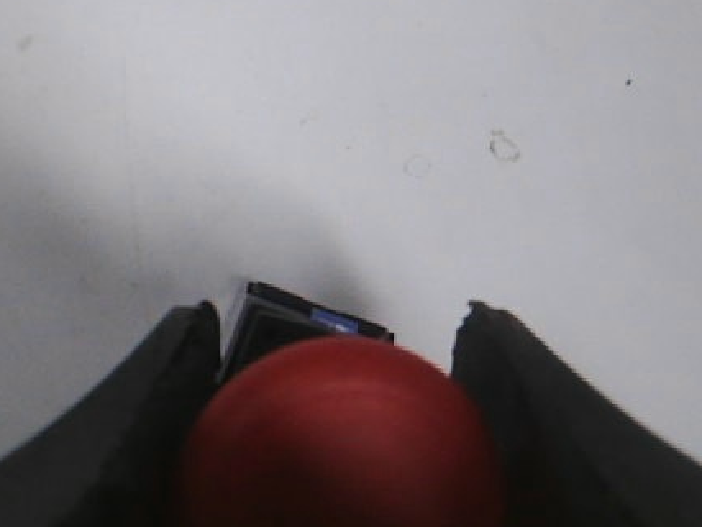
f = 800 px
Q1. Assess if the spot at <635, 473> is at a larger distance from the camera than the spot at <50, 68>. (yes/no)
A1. No.

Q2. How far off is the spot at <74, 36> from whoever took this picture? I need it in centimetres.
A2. 14.3 cm.

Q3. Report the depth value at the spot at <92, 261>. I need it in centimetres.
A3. 15.0 cm.

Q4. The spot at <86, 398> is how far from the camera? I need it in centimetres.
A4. 9.6 cm.

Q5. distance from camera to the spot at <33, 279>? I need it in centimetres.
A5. 14.6 cm.

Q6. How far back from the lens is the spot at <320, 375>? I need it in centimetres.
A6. 10.0 cm.

